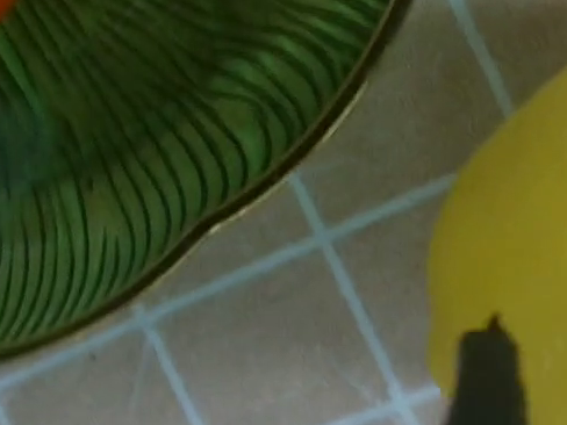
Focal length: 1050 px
[INFO] the surface at (299, 43) distance from viewpoint: 20.5 centimetres
[INFO] the surface at (481, 245) distance from viewpoint: 16.7 centimetres
[INFO] depth at the surface at (371, 93): 21.8 centimetres
[INFO] real distance the surface at (242, 333) to the surface at (299, 43): 7.2 centimetres
[INFO] the surface at (38, 93) to the surface at (481, 245) dist: 11.8 centimetres
[INFO] 3D dist the surface at (371, 93) to the surface at (49, 134): 7.5 centimetres
[INFO] distance from camera to the surface at (242, 333): 24.2 centimetres
